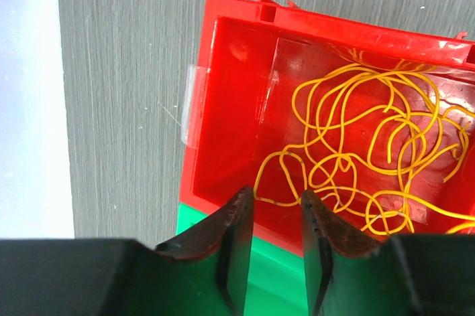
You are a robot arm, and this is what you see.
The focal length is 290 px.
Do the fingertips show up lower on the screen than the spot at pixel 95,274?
No
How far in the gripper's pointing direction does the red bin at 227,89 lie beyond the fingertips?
5.7 centimetres
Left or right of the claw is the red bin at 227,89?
Left
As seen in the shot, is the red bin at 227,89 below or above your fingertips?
Above
